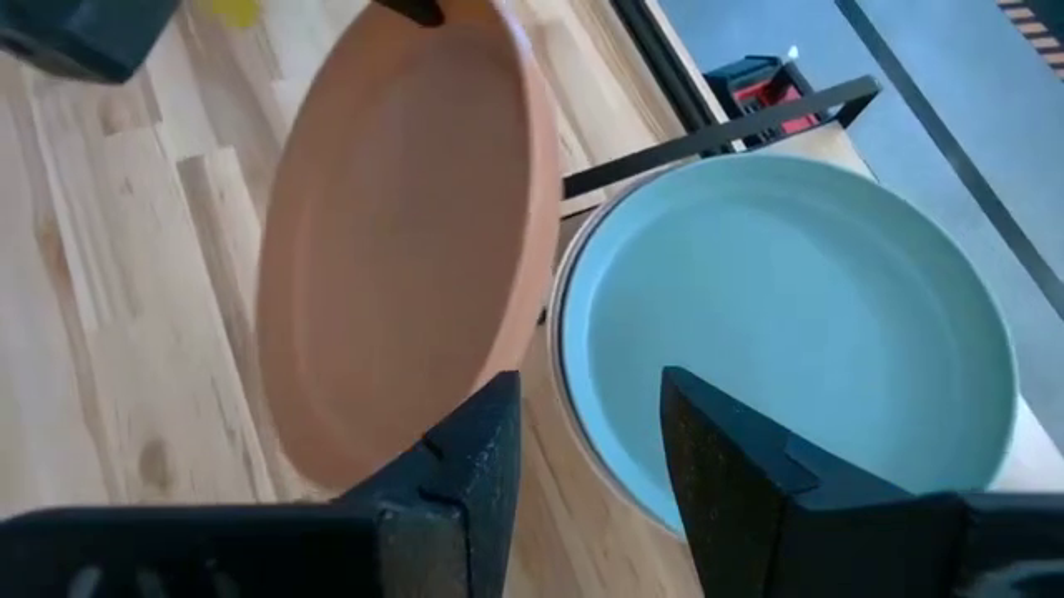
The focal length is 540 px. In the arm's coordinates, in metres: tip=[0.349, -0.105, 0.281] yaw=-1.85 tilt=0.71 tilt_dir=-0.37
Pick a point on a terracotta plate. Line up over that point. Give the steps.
Terracotta plate: pixel (411, 223)
Where the gripper would land: (524, 465)
Gap right in the picture ≈ -0.056 m
Gap up in the picture ≈ 0.079 m
Picture right, in the arm's axes = (cos(yaw), sin(yaw)) = (cos(-1.85), sin(-1.85)) = (-0.276, -0.961)
Picture up, in the arm's axes = (-sin(yaw), cos(yaw)) = (0.961, -0.276)
Move = gap right · picture right + gap up · picture up = -0.056 · (-0.276, -0.961) + 0.079 · (0.961, -0.276) = (0.091, 0.032) m
Target = tip + move = (0.349, -0.105) + (0.091, 0.032) = (0.440, -0.073) m
Length of the move = √(0.091² + 0.032²) = 0.096 m
Already lined up (within 0.02 m)? 0.096 ≥ 0.02, so no
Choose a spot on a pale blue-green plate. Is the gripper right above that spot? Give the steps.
Pale blue-green plate: pixel (762, 274)
Where the gripper would land: (524, 465)
Gap right in the picture ≈ 0.105 m
Gap up in the picture ≈ 0.082 m
Picture right, in the arm's axes = (cos(yaw), sin(yaw)) = (cos(-1.85), sin(-1.85)) = (-0.276, -0.961)
Picture up, in the arm's axes = (-sin(yaw), cos(yaw)) = (0.961, -0.276)
Move = gap right · picture right + gap up · picture up = 0.105 · (-0.276, -0.961) + 0.082 · (0.961, -0.276) = (0.050, -0.124) m
Target = tip + move = (0.349, -0.105) + (0.050, -0.124) = (0.399, -0.229) m
Length of the move = √(0.050² + (-0.124)²) = 0.134 m
Lined up (within 0.02 m)? 0.134 ≥ 0.02, so no
